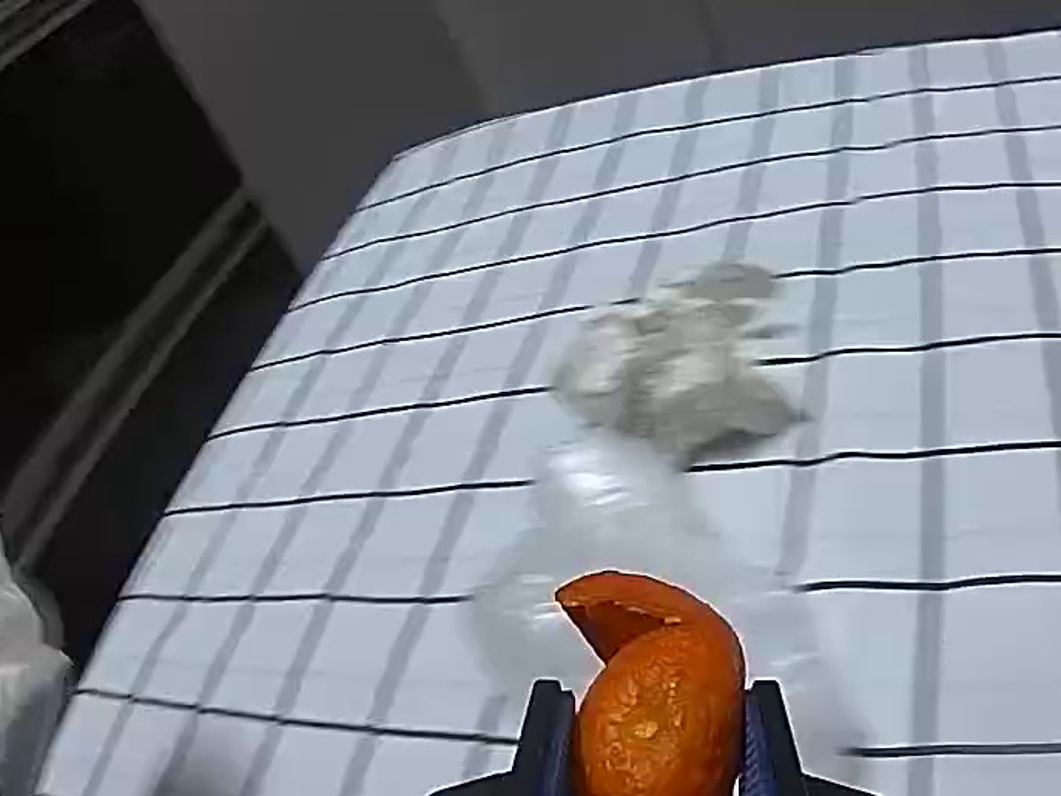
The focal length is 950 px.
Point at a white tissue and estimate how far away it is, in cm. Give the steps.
Location: (659, 369)
Endpoints: (651, 292), (704, 447)
Apparent span = √((704 − 651)² + (447 − 292)²) = 164 px
Actual span ≈ 5.0 cm
Depth = focal length × actual span ÷ apparent span = 950 × 5.0 ÷ 164 = 29.0 cm
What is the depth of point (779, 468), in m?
0.28
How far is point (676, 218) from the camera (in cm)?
39.9
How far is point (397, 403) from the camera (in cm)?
37.4
